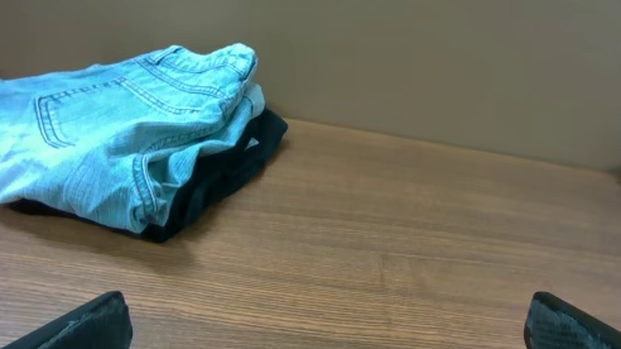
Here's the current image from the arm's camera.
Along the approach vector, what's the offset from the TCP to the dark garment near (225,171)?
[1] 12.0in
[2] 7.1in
1
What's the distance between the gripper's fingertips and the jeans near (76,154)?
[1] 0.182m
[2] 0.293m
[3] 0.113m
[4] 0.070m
2
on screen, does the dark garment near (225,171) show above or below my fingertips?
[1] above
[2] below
1
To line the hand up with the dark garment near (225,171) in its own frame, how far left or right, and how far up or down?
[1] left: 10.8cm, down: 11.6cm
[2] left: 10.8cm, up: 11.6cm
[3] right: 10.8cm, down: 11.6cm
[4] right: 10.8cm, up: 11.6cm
1
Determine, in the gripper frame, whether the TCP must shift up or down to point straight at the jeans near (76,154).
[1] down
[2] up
1
